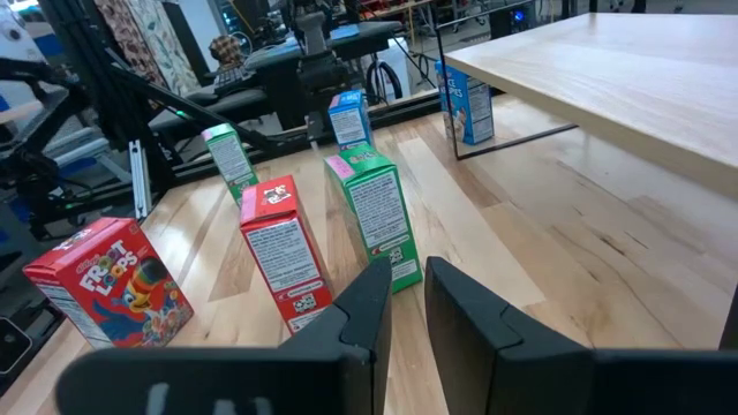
Which is nearer in depth, the spot at pixel (300,242) or the spot at pixel (75,35)?

The spot at pixel (300,242)

i need the depth for the spot at pixel (69,311)
(in cm)

Roughly 30.0 centimetres

Need depth of the spot at pixel (360,342) from the camera. (in cm)

Roughly 5.9 centimetres

At what distance from the camera does the spot at pixel (682,331) appear, in cm?

Roughly 24.2 centimetres

please estimate depth for the spot at pixel (562,133)
(in cm)

Roughly 53.0 centimetres

distance camera the spot at pixel (201,256)
(in cm)

Roughly 50.2 centimetres

